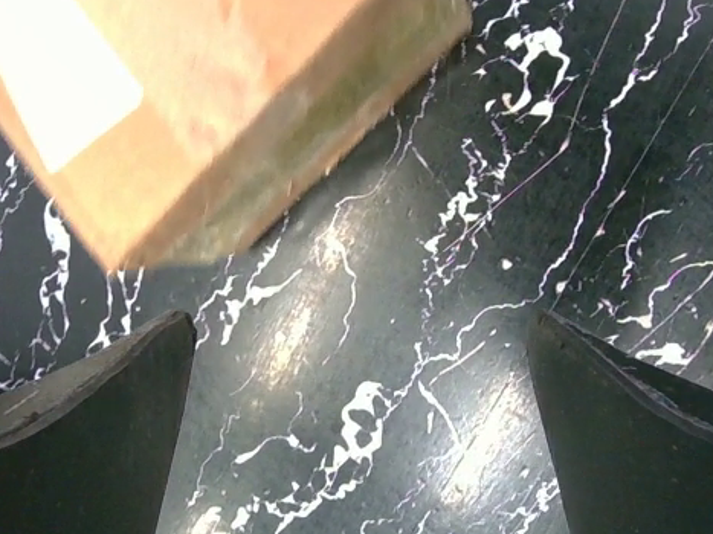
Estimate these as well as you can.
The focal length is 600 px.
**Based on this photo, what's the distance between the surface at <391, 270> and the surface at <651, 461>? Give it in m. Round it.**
0.22 m

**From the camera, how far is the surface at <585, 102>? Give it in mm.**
266 mm

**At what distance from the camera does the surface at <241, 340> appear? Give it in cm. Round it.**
33 cm

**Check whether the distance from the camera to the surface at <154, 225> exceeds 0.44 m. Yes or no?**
no

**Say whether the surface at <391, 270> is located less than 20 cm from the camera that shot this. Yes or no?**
no

